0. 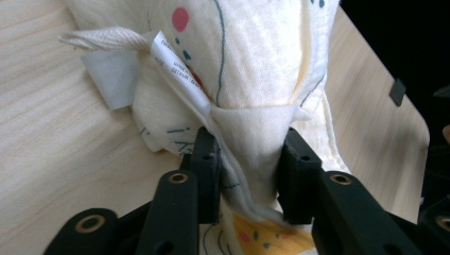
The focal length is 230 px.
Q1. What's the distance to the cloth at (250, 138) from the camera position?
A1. It's 3.2 in away.

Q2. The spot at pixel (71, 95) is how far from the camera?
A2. Maybe 4.9 in.

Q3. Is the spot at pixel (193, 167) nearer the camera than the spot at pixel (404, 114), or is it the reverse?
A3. It looks like the spot at pixel (193, 167) is nearer.

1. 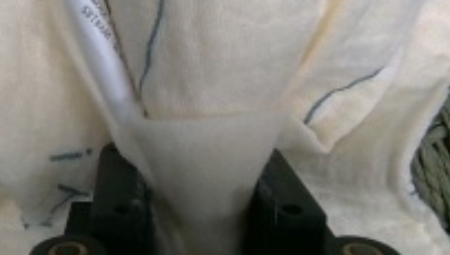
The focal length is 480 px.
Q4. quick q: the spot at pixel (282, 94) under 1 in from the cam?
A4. no

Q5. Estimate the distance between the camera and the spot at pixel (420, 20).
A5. About 3.8 in.

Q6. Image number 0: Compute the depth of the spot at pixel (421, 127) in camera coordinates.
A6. Roughly 12.5 in.

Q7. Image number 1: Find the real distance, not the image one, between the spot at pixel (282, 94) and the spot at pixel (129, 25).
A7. Roughly 1.2 in.

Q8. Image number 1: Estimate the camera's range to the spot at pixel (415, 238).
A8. It's about 4.1 in away.

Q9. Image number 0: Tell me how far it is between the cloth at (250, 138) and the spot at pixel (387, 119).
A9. ~10.9 in

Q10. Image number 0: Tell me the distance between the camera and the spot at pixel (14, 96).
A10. Around 4.4 in.

